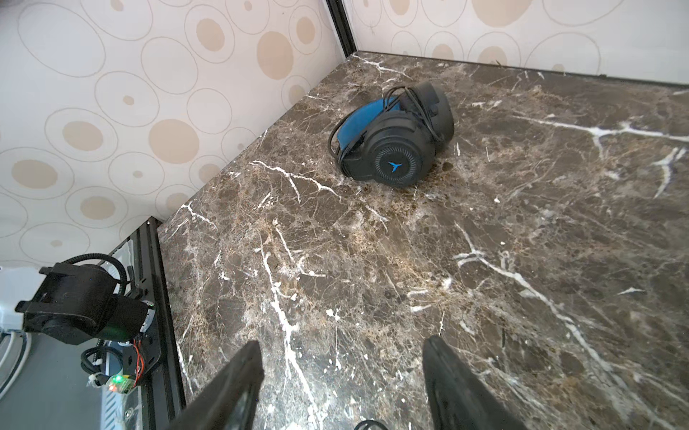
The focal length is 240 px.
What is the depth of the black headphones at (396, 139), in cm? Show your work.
Actual size ≈ 17.4 cm
Edge pixels: (342, 172), (450, 107)
Size in the image = √((450 − 342)² + (172 − 107)²) = 126 px
Depth = focal length × actual size ÷ size in the image = 240 × 17.4 ÷ 126 = 33.1 cm
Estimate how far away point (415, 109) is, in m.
0.319
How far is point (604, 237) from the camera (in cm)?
24.3
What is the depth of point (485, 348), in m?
0.232
